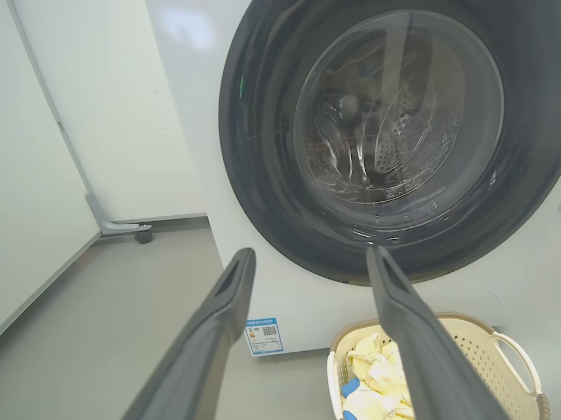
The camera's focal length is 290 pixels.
Depth estimate for the spot at pixel column 19, row 155, please. Round it.
90 cm
the spot at pixel column 309, row 352 further from lens than the spot at pixel column 374, row 369
yes
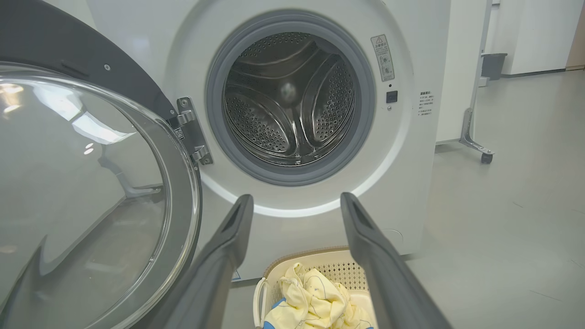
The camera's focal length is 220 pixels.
Depth estimate for the spot at pixel column 465, row 297, please. Round it.
53 cm
the spot at pixel column 528, row 313 further from lens than the spot at pixel column 160, row 109
yes
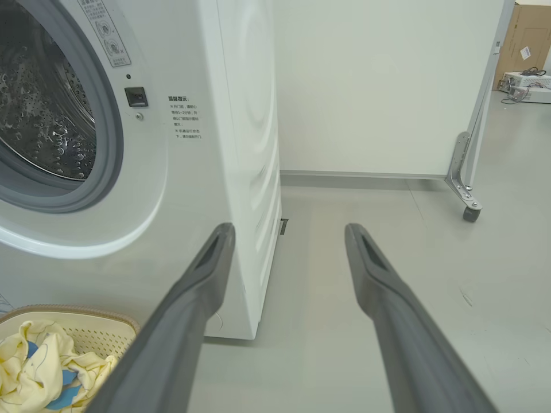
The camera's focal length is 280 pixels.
Depth estimate for the spot at pixel column 150, row 350, please. Round it.
6 cm
the spot at pixel column 121, row 257 further from lens than the spot at pixel column 500, row 168
no
